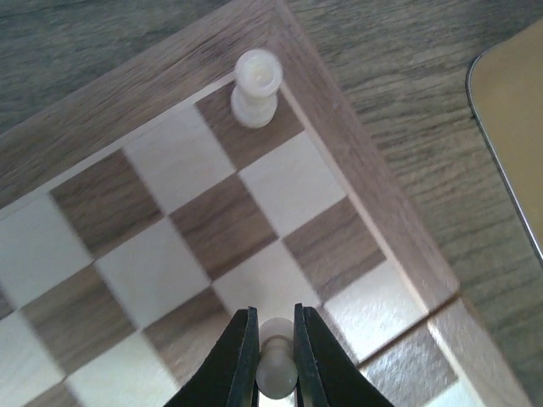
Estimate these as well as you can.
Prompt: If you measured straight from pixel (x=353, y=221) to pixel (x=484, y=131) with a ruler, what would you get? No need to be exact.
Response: My estimate is 9 cm.

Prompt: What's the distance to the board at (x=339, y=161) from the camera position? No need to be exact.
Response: About 13 cm.

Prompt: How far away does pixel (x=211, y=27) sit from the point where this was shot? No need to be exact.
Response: The camera is 12 cm from pixel (x=211, y=27).

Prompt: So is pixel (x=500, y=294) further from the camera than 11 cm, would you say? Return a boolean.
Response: True

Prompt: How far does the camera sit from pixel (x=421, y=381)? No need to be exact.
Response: Close to 13 cm.

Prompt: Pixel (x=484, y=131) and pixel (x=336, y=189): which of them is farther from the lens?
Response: Pixel (x=484, y=131) sits farther back.

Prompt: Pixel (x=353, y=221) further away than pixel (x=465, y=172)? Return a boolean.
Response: False

